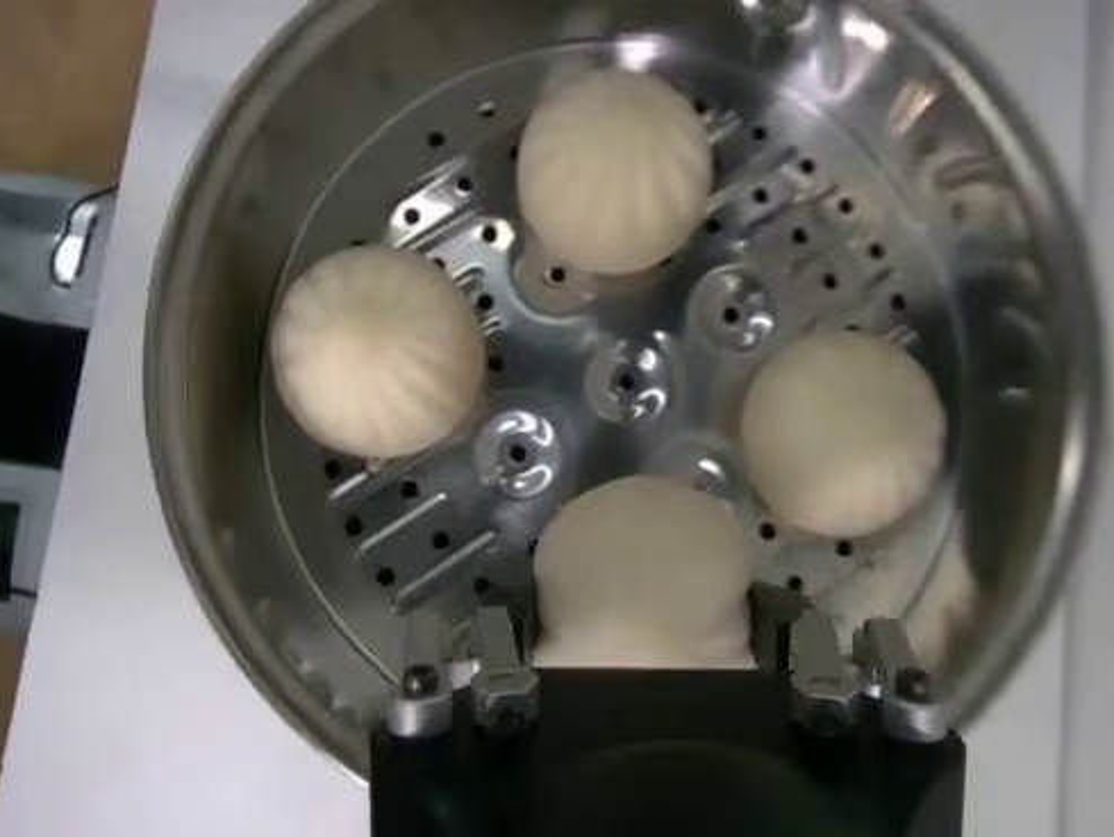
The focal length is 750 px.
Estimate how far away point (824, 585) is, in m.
0.292
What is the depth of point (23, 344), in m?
0.858
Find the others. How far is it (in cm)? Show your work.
Pixel: (376, 353)
Edges: (271, 353), (485, 353)
Size in pixels = 485 - 271 = 214 px
Actual size ≈ 7.3 cm
Distance = focal length * actual size / size in pixels = 750 * 7.3 / 214 = 25.6 cm
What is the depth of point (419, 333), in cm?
25.4
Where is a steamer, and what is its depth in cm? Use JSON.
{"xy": [214, 387], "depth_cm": 24.7}
